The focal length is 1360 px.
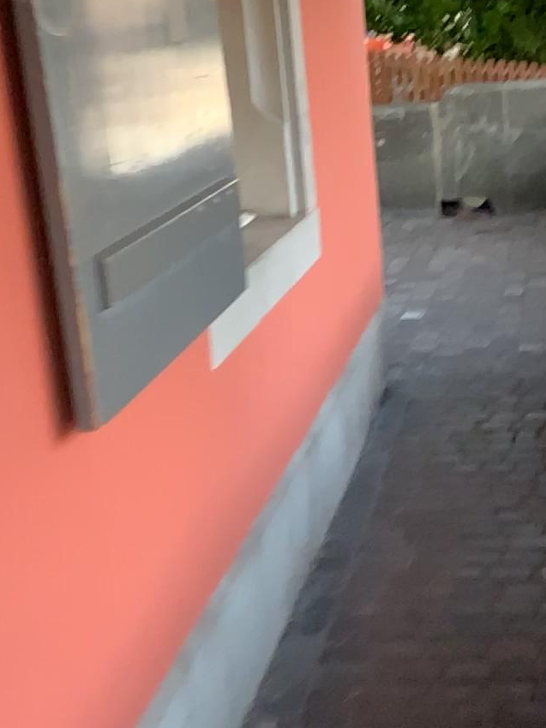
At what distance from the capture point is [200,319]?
231cm

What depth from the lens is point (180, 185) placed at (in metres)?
2.22

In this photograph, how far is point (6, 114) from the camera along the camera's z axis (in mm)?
1681

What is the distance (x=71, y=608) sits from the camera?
188 centimetres

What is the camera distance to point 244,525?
114 inches

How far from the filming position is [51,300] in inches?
68.9

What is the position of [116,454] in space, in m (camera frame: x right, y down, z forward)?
(-0.24, 0.14, 2.08)

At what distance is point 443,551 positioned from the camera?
3.37m

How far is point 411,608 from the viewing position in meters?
3.08

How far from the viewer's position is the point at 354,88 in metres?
4.52
